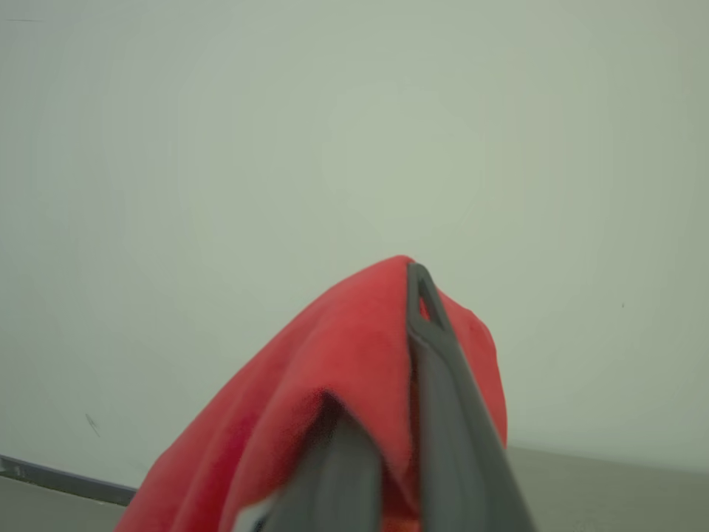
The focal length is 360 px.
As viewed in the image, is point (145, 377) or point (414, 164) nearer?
point (414, 164)

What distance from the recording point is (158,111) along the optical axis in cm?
53.7

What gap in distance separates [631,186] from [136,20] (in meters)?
0.72

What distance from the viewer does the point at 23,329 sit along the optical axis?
0.66 metres

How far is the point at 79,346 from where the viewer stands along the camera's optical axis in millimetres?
654

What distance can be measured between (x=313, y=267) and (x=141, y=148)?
0.31 m

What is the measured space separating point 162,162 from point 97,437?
529 mm

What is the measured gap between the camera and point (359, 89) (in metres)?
0.49

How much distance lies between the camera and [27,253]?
0.62 metres

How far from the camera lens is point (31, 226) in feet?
2.00

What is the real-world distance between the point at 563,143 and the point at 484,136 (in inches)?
4.25

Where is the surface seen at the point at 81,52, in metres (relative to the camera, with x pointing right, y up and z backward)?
(-0.387, 0.303, -0.529)

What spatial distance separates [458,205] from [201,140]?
382mm

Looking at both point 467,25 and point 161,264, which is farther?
point 161,264

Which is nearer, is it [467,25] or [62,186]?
[467,25]

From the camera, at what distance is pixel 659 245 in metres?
0.49

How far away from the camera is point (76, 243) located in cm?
60.7

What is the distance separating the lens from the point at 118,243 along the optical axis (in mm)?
598

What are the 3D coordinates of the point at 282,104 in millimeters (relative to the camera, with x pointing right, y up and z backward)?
(-99, 225, -512)

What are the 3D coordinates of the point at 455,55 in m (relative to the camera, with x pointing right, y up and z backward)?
(0.133, 0.278, -0.465)

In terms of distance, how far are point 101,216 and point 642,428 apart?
94.4cm
